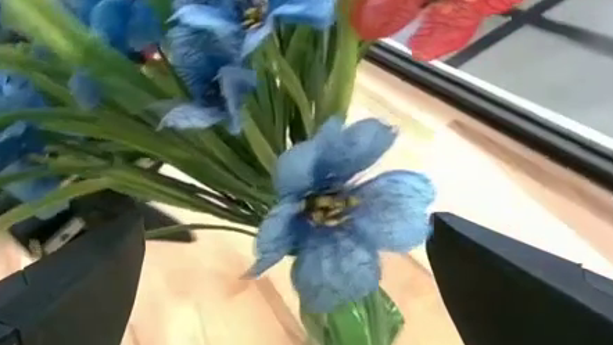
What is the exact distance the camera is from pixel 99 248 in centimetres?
7.9

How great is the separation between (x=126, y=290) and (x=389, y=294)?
0.265m

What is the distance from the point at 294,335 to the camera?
328 mm

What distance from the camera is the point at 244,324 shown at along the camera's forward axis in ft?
1.127

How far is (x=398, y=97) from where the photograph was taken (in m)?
0.467

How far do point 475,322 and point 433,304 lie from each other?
23.7 centimetres

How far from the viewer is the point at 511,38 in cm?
183.4

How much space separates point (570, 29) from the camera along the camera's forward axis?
176.5 cm

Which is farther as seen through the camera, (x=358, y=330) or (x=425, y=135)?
(x=425, y=135)

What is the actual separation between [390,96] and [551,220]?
7.77 inches

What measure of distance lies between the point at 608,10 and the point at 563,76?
412 mm

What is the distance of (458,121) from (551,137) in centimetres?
8.0

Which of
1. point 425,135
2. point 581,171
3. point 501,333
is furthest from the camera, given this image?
point 425,135

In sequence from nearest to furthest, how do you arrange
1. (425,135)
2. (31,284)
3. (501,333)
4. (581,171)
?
1. (31,284)
2. (501,333)
3. (581,171)
4. (425,135)

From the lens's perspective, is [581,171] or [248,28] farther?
[581,171]

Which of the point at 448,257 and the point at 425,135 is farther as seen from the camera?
the point at 425,135

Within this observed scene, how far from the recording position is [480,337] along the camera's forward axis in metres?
0.092

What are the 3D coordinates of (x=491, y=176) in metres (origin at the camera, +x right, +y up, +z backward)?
(0.144, -0.003, -0.373)

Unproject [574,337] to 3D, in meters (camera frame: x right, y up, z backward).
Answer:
(0.039, -0.024, -0.071)

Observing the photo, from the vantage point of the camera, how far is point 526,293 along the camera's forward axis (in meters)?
0.079

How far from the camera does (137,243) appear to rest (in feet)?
0.316

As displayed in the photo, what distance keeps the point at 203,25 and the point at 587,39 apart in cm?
195.6

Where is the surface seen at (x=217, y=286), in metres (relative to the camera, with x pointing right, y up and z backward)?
(-0.076, -0.096, -0.374)
